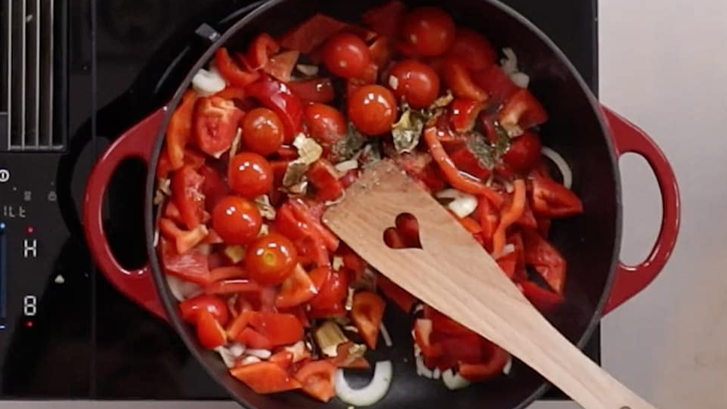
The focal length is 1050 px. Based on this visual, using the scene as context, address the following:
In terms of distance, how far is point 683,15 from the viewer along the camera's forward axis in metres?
1.06

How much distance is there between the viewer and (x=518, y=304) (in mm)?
888

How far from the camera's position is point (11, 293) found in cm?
92

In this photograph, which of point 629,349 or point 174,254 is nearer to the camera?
point 174,254

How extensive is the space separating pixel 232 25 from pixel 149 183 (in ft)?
0.55

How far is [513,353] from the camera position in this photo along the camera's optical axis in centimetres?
88

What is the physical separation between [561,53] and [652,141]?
0.38 ft

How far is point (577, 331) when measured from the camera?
92cm

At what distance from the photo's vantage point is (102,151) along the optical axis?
922 millimetres

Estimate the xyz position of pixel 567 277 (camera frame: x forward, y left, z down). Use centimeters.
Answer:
(96, -19, 7)

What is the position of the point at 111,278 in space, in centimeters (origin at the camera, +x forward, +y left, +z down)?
(85, 20, 6)

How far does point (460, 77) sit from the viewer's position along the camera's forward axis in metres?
0.96

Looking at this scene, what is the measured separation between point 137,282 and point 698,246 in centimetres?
57

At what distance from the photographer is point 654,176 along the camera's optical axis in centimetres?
106

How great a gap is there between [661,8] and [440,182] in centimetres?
31

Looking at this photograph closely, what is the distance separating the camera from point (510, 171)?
3.20 ft

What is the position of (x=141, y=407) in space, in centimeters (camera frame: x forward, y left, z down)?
(108, 23, 21)

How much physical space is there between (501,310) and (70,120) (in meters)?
0.41

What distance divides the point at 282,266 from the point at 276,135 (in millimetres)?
115
